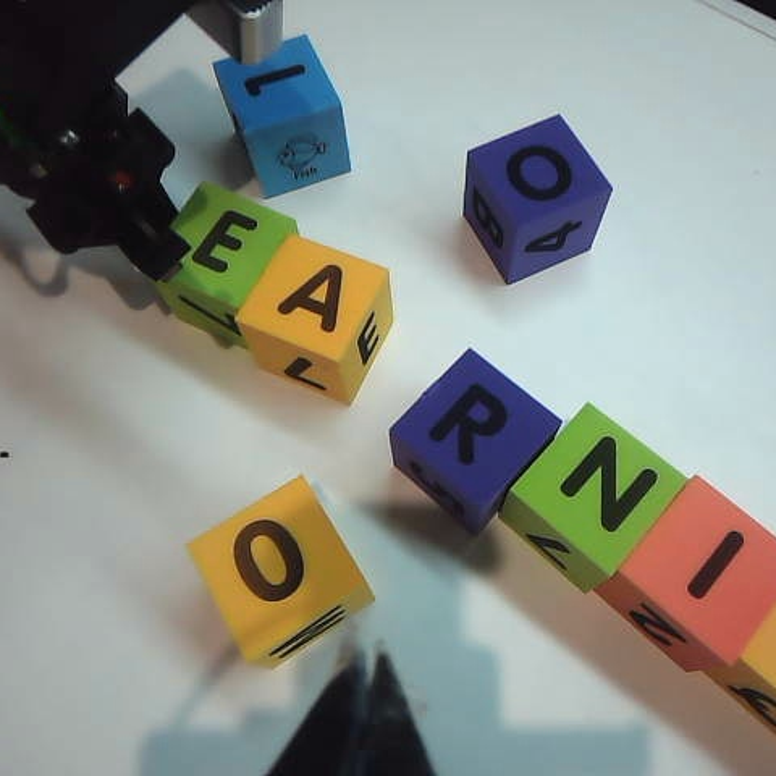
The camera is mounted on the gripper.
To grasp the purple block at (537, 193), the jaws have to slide right.
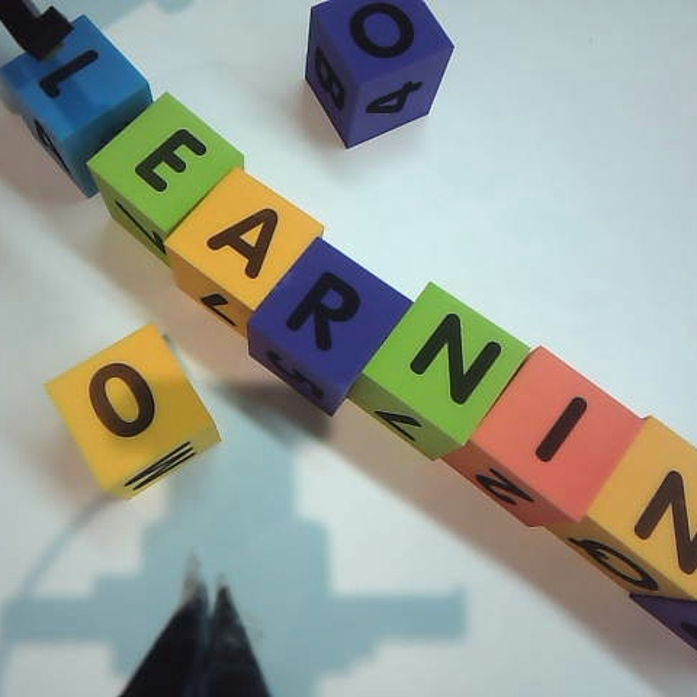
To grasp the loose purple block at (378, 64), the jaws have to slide right.
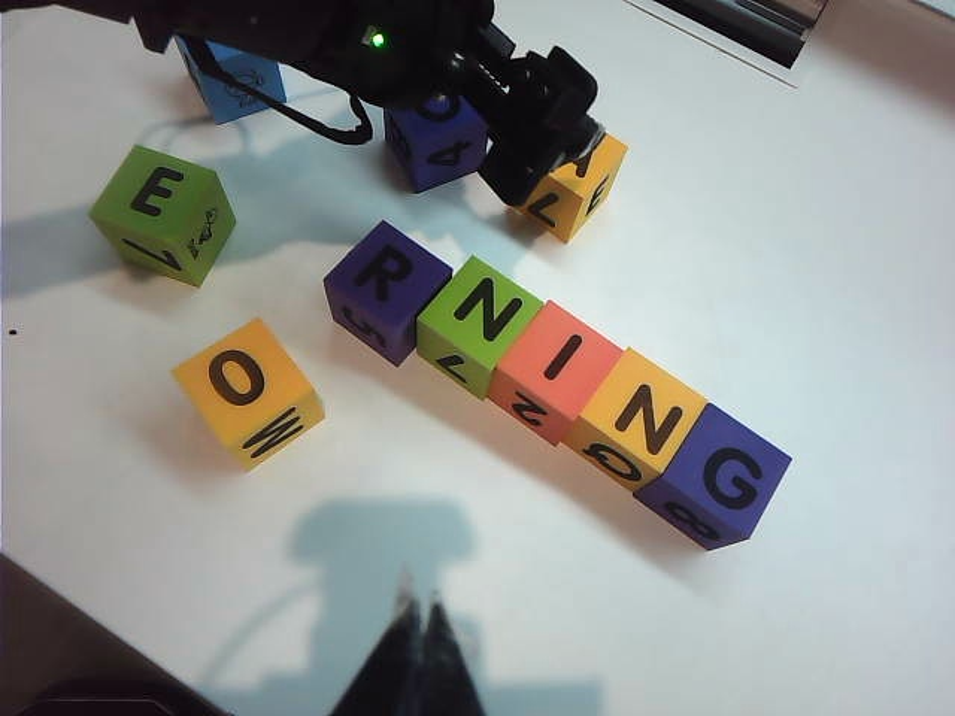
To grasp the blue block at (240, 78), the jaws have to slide left.
